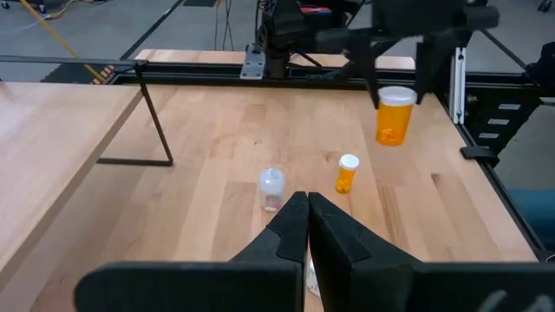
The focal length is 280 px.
[INFO] width (the white-capped orange plastic medicine bottle at pixel (x=395, y=117)): 4 centimeters
[INFO] the white-capped orange plastic medicine bottle at pixel (x=395, y=117) major axis length: 8 centimeters
[INFO] camera range to the white-capped orange plastic medicine bottle at pixel (x=395, y=117): 35 centimeters
